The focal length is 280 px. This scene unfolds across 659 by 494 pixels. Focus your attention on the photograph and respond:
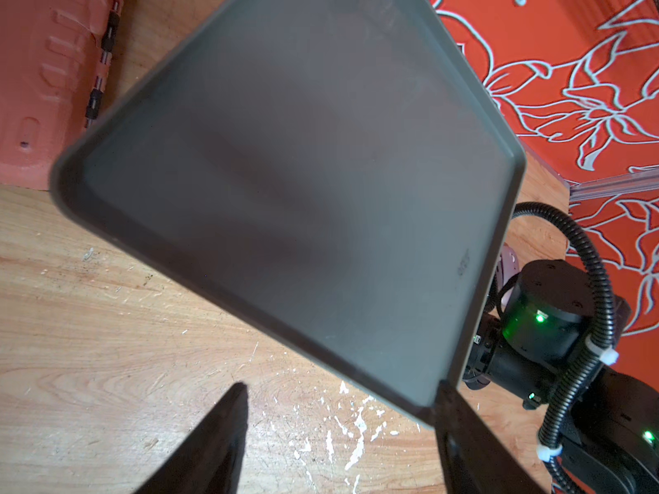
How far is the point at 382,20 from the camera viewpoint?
153 mm

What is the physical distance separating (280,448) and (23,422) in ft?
0.743

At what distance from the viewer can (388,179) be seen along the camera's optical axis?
0.152 metres

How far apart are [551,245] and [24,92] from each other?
89.0 centimetres

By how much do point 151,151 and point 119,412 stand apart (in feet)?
0.878

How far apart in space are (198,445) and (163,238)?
0.062 m

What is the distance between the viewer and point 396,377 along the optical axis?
14.7 cm

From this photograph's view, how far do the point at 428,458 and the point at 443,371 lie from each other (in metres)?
0.373

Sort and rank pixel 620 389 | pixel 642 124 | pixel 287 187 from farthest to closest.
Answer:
pixel 642 124 → pixel 620 389 → pixel 287 187

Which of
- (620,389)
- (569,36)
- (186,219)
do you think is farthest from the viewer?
(569,36)

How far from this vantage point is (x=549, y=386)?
0.242m

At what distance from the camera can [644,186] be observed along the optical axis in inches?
25.31

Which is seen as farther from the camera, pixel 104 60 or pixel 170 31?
pixel 170 31

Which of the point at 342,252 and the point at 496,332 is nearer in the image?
the point at 342,252

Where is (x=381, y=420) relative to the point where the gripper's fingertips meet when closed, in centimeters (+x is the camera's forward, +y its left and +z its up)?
(30.0, -7.1, -18.2)

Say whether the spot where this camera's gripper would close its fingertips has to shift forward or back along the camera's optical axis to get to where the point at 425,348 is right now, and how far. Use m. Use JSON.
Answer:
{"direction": "forward", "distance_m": 0.062}

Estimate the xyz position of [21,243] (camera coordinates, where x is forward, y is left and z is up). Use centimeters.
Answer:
(23.5, 25.0, 0.3)

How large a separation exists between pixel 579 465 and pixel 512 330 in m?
0.107

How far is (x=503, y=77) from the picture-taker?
1.649 ft

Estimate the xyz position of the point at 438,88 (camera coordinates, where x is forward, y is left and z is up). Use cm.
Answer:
(17.3, -7.0, 9.6)

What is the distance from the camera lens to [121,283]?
264 mm

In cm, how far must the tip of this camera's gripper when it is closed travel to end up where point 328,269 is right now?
5.2

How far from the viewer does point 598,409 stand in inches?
9.14

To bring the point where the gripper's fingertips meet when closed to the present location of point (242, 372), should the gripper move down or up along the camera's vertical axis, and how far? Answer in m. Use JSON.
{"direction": "down", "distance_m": 0.081}

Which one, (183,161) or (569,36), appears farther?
(569,36)

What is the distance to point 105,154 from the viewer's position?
0.305 feet

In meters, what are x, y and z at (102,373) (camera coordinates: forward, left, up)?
(0.256, 0.201, -0.105)
